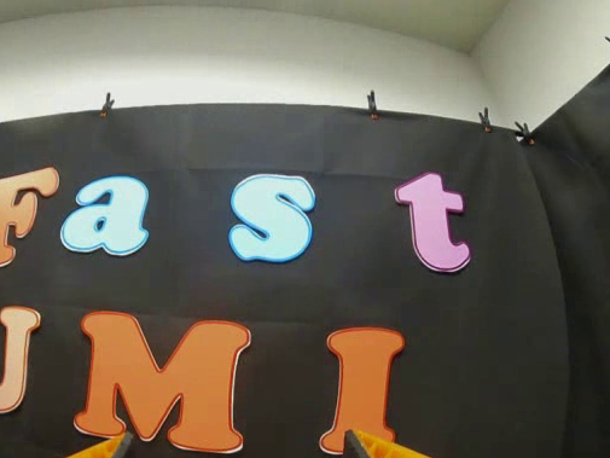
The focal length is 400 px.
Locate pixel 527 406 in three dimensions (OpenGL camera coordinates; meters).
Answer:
(0.504, -0.408, -0.676)

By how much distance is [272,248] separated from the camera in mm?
799

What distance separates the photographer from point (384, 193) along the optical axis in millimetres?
900

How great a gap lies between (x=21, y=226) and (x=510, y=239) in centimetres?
118.1

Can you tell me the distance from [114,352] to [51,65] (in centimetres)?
173.5

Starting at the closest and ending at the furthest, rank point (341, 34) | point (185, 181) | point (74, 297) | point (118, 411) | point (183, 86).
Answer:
point (118, 411)
point (74, 297)
point (185, 181)
point (183, 86)
point (341, 34)

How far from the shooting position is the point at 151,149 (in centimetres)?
91.9

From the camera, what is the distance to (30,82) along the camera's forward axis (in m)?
1.443

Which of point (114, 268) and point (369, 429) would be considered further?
point (114, 268)

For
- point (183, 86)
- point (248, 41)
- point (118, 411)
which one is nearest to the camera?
point (118, 411)

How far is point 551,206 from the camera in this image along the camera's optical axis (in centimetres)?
97.6

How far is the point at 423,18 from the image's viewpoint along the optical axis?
2.117 m

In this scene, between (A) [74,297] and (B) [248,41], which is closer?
(A) [74,297]

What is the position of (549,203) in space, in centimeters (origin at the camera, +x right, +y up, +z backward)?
(70.9, 10.6, -98.6)

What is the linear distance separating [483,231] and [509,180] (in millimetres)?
233

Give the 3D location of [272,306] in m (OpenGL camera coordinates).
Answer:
(-0.060, -0.168, -0.736)

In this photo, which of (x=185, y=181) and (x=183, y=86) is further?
(x=183, y=86)

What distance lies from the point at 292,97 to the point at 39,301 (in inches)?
55.78

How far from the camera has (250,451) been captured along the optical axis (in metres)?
0.591

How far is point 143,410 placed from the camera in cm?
60.1

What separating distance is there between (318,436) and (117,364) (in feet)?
1.335

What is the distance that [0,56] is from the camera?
1497mm

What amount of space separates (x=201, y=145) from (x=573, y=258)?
100.1 centimetres
